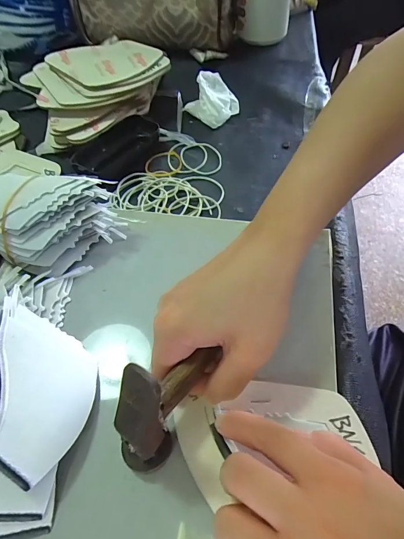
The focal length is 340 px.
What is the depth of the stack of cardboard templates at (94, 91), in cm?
45.0
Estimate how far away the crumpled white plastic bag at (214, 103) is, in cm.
46.0
